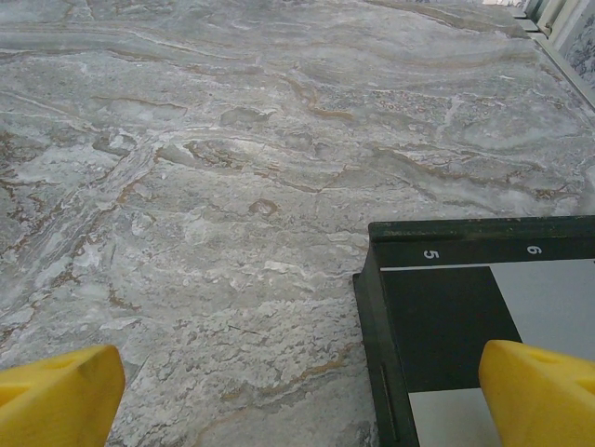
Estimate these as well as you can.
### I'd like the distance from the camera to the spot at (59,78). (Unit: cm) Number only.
25.7

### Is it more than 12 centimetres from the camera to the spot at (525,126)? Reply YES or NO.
YES.

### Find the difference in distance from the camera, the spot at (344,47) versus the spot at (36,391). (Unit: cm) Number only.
23.0

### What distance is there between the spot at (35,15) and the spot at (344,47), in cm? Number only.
26.6

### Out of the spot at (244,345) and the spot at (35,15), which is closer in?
spot at (244,345)

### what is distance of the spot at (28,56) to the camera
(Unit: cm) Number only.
27.2

